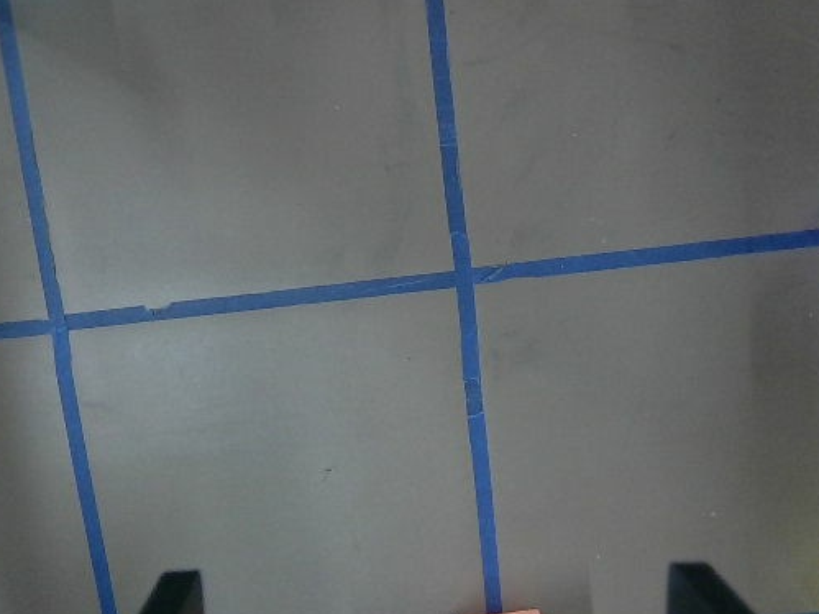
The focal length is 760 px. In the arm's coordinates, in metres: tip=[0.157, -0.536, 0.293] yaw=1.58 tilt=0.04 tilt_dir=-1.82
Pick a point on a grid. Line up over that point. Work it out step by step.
Grid: at (463, 276)
Spot straight below the gripper: (415, 355)
Offset right in the image ≈ 0.029 m
Offset up in the image ≈ 0.047 m
Image right, in the arm's axes = (cos(yaw), sin(yaw)) = (cos(1.58), sin(1.58)) = (-0.009, 1.000)
Image up, in the arm's axes = (-sin(yaw), cos(yaw)) = (-1.000, -0.009)
Move = offset right · image right + offset up · image up = 0.029 · (-0.009, 1.000) + 0.047 · (-1.000, -0.009) = (-0.047, 0.029) m
Goal = tip + move = (0.157, -0.536) + (-0.047, 0.029) = (0.110, -0.507) m
Distance to move = √((-0.047)² + 0.029²) = 0.055 m
Lined up before the move (within 0.02 m)? 0.055 ≥ 0.02, so no
